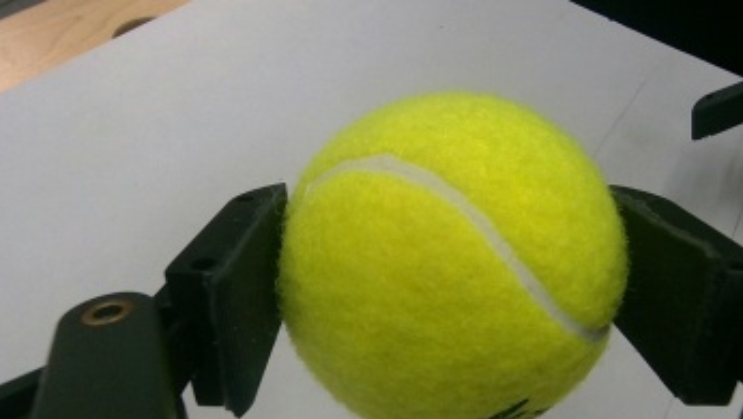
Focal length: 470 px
Operator: Does a 0.1 m opening suffice to grasp the tennis ball across its width? Return a boolean.
Robot: True
